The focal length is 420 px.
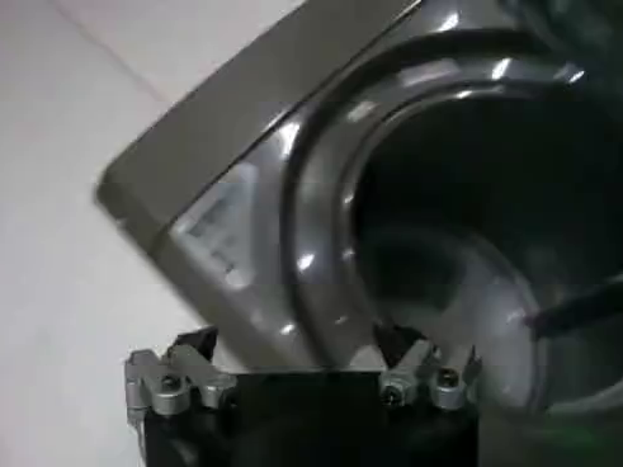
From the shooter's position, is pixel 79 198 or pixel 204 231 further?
pixel 79 198

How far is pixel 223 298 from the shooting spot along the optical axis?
47.6cm

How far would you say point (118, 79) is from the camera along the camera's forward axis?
5.705 ft

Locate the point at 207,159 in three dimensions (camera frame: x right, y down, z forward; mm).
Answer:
(-134, -95, 528)

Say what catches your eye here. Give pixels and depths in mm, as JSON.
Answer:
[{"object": "dryer", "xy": [255, 140], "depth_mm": 533}]

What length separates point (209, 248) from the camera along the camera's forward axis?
49.0 centimetres

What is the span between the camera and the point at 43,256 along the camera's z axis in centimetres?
140.5

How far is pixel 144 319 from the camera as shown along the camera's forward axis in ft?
4.310

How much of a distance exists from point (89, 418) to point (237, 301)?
104.1 centimetres

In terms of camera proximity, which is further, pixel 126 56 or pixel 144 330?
pixel 126 56

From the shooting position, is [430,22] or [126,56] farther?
[126,56]

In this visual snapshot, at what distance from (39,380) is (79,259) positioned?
405mm

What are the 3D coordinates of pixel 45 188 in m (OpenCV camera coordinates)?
(-1.018, -0.172, 1.520)

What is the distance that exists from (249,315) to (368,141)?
26.5cm

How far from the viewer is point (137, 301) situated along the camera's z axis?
1340 millimetres

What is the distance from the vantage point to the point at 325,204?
0.509 meters

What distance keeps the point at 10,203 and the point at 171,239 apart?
1396mm

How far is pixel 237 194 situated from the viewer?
511mm
